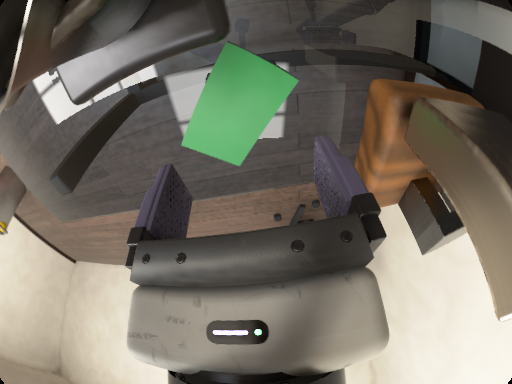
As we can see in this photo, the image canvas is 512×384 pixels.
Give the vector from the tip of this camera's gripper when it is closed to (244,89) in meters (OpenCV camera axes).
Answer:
(-0.004, -0.087, 0.040)

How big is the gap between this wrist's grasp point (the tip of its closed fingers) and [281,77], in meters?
0.107

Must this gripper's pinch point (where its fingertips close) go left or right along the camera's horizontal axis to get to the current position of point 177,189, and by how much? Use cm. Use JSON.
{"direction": "left", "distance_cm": 4.7}

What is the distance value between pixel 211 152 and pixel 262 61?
0.403ft

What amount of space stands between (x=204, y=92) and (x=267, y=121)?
7.5 cm

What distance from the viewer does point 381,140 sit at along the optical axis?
0.576 feet

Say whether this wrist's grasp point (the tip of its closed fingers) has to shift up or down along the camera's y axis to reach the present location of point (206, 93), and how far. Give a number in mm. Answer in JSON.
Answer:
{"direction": "up", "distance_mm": 84}

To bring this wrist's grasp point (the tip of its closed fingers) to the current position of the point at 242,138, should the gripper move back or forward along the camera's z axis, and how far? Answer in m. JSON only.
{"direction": "forward", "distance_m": 0.085}

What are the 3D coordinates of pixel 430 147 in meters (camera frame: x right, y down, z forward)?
(0.136, -0.035, 0.101)

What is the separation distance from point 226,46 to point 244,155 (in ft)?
0.430

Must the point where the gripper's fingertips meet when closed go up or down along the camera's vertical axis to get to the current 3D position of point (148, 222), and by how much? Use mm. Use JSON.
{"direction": "down", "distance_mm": 31}

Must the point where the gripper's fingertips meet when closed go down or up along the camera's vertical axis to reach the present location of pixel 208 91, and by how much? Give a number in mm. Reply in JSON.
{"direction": "up", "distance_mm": 85}

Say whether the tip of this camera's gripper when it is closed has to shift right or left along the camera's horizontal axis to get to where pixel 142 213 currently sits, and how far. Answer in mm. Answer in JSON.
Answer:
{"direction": "left", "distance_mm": 57}

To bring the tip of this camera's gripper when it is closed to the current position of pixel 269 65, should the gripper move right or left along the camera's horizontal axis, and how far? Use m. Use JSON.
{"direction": "right", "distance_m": 0.020}

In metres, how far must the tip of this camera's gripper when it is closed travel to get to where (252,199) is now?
1.456

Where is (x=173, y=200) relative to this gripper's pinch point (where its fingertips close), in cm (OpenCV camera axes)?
(-4.7, 2.1, -1.4)

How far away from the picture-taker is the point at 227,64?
150 mm

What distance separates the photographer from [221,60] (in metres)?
0.146

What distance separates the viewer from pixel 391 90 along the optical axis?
13.7 centimetres

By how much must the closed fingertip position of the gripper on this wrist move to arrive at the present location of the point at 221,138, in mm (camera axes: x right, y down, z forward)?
(-33, -47, 83)
